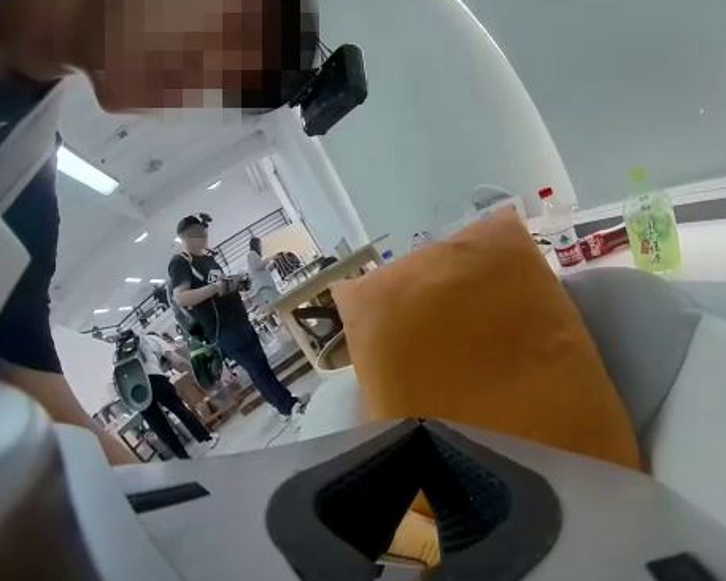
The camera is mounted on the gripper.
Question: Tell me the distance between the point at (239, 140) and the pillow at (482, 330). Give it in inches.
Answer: 146.4 inches

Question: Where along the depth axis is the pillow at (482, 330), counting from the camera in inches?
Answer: 11.0 inches

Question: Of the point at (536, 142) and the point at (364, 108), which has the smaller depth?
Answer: the point at (536, 142)

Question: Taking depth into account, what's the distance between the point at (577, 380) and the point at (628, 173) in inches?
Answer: 20.2 inches

